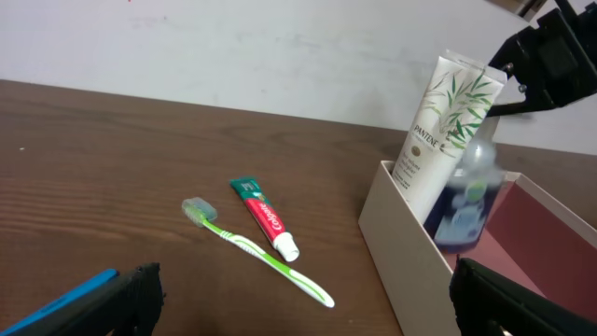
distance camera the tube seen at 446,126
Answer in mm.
251 mm
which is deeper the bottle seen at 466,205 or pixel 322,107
pixel 322,107
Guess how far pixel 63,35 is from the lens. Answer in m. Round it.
0.50 m
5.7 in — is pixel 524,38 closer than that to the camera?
no
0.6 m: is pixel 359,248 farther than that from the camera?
no
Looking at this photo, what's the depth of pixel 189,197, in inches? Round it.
14 in
